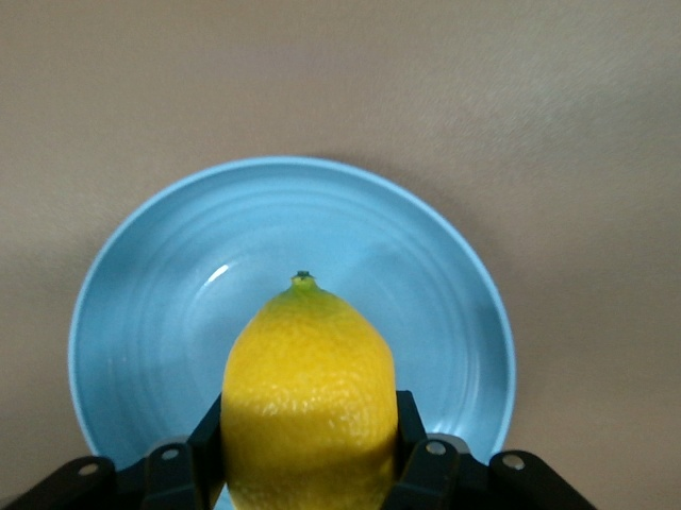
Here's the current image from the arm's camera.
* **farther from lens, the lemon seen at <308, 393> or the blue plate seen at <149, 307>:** The blue plate.
